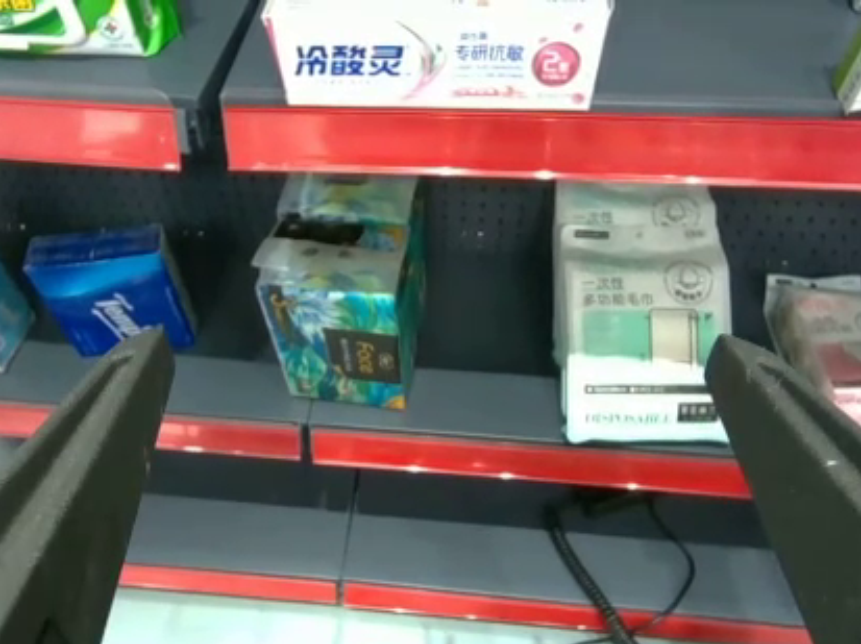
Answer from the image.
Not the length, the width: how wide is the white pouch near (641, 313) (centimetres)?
Roughly 16.5 centimetres.

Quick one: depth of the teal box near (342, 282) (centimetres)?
It's roughly 62.3 centimetres from the lens.

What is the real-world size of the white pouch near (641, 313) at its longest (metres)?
It measures roughly 0.239 metres.

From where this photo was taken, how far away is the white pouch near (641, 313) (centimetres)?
About 72.4 centimetres from the camera.

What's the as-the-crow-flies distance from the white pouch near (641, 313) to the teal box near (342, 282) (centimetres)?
Around 32.4 centimetres.

